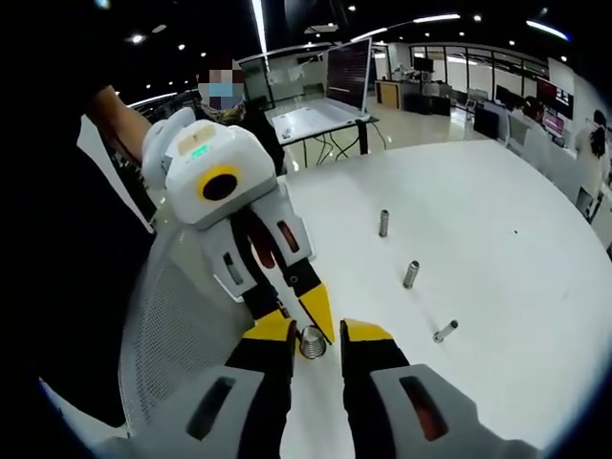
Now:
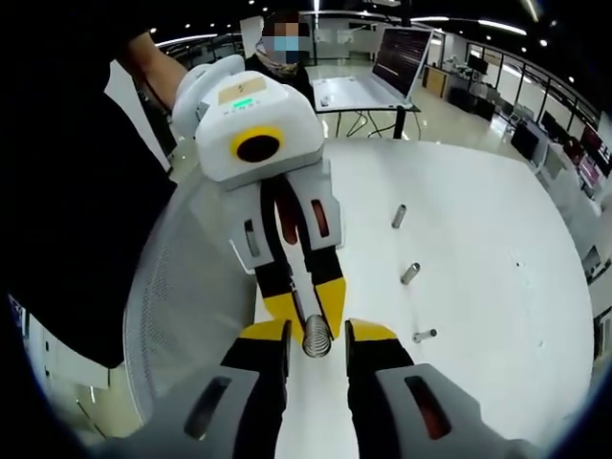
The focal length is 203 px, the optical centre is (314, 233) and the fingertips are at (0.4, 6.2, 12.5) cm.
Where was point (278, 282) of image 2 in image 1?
[265, 302]
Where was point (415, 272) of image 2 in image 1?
[415, 270]
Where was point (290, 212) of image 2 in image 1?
[262, 239]
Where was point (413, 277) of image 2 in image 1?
[415, 277]
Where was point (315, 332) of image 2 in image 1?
[310, 340]
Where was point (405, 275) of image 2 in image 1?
[407, 278]
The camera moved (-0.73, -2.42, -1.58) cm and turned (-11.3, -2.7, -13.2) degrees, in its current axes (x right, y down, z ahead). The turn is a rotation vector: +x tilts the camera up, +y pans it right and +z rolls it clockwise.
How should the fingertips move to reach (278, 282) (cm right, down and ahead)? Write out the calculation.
In image 1: (265, 302)
Lens distortion: small
With the camera's turn undone = (265, 302) rotated by (11.3, 2.7, 13.2) degrees = (267, 248)
Parallax in y = 248 - 282 = -34 px
Pixels from centre = 248 - 233 = 15 px
Depth = (focal length · move down - pixels from centre · move ahead) / parallax = (203 · (-2.42) - 15 · (-1.58)) / (-34) = (-491.26 - (-23.7)) / (-34) = -467.56 / (-34) = 13.8 cm
Right of the camera = (x - centre x) · depth / focal length = (278 - 314) · 13.8 / 203 = -2.4 cm
Down from the camera = (y - centre y) · depth / focal length = (282 - 233) · 13.8 / 203 = 3.3 cm
From the fingertips = (right, down, depth) - fingertips = (-2.4, 3.3, 13.8) - (0.4, 6.2, 12.5) = (-2.8, -2.9, 1.3) cm
Between the fingers? no
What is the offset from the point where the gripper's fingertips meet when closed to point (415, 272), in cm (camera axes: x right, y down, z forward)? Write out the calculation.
In image 1: (415, 270)
Lens distortion: too large to triangulate
Depth by eye ≈ 26.9 cm
Right of the camera ≈ 14.9 cm
Down from the camera ≈ 5.6 cm
From the fingertips = (right, down, depth) - fingertips = (14.9, 5.6, 26.9) - (0.4, 6.2, 12.5) = (14.5, -0.6, 14.4) cm
Between the fingers? no
